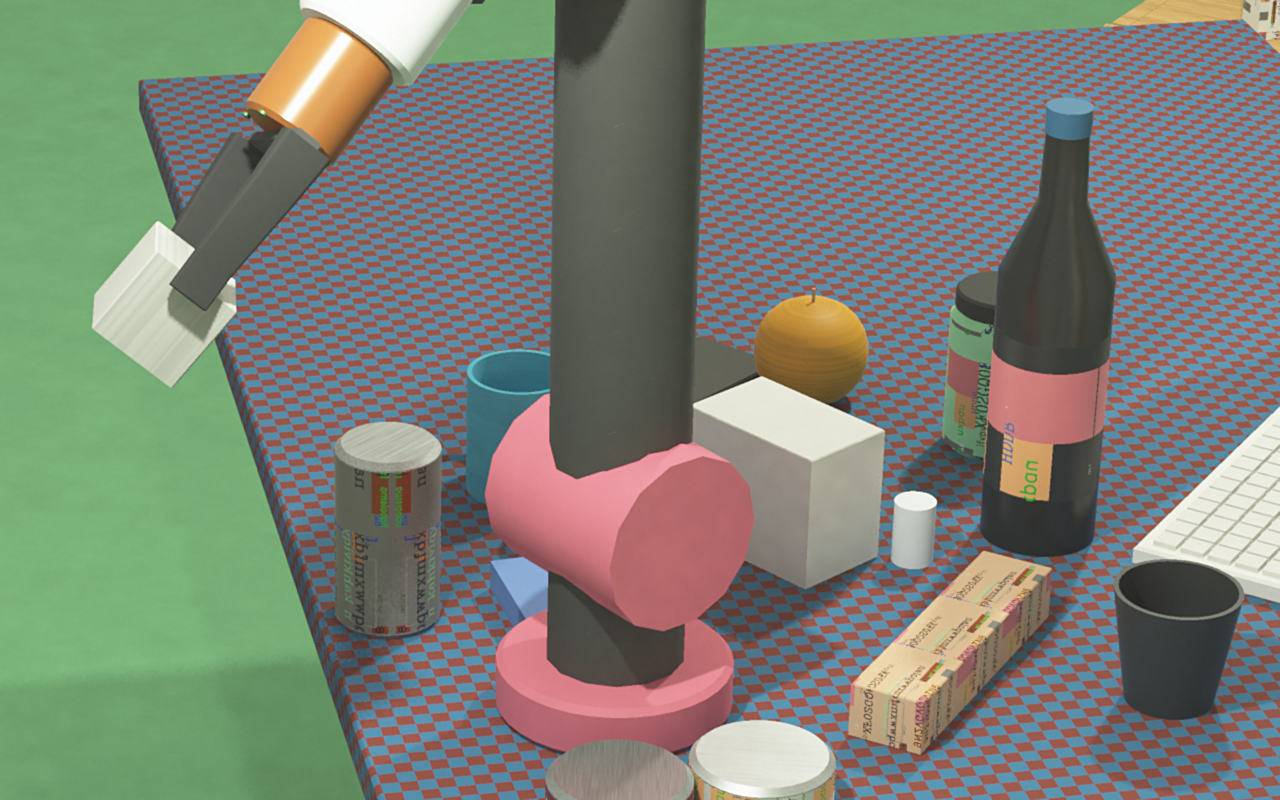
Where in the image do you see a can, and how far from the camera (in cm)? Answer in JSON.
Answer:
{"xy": [762, 763], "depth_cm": 229.6}

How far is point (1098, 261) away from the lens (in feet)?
8.35

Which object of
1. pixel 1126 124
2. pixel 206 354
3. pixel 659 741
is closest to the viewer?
pixel 659 741

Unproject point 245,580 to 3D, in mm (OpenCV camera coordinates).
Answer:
(-405, 186, 4107)

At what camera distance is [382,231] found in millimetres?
3081

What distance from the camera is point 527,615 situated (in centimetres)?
248.2

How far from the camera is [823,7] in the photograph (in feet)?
18.84

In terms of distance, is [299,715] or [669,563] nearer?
[669,563]

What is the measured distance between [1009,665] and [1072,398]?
193mm

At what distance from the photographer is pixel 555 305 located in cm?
229.9

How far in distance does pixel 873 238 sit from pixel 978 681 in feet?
2.35

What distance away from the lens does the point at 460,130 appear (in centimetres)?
327.8

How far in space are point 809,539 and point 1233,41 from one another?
1.13 meters

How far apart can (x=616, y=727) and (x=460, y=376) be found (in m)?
0.55

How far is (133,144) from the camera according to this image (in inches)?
204.28

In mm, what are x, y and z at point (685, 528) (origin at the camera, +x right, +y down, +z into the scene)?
(26, 75, 2324)

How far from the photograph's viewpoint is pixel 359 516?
245.5cm

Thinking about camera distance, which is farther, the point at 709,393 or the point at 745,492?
the point at 709,393
